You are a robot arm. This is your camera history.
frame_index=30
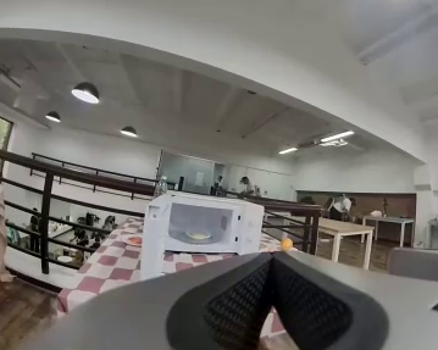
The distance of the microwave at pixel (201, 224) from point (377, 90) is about 3.2m.
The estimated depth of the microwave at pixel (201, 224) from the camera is 1.0m.
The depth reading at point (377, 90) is 2.0m.
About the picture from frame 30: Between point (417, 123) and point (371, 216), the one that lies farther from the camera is point (371, 216).
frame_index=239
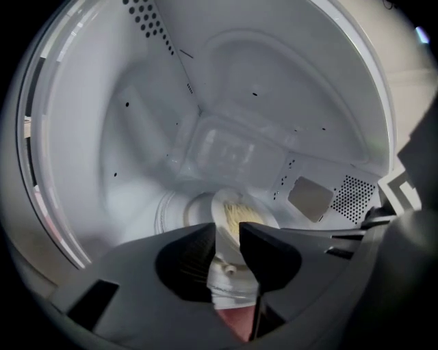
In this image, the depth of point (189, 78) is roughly 0.1m.
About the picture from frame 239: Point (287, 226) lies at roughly 0.2m from the camera.
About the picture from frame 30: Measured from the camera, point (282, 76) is 1.7m away.
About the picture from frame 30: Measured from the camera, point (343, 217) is 3.7m away.
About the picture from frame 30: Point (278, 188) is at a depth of 5.2m.
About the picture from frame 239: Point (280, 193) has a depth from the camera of 0.3m.
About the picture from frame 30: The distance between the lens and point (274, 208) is 1.7m.
